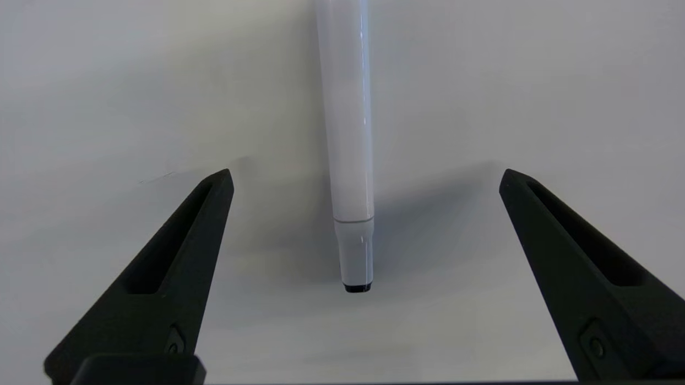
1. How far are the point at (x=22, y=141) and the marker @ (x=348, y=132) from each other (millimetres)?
approx. 130 mm
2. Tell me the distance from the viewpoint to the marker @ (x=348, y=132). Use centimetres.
approx. 12.9 cm
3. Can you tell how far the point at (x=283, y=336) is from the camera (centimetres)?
approx. 18.2 cm
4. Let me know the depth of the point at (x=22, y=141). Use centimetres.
approx. 14.1 cm
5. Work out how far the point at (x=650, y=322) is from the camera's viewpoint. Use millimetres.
approx. 64 mm
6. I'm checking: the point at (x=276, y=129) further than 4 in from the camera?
yes
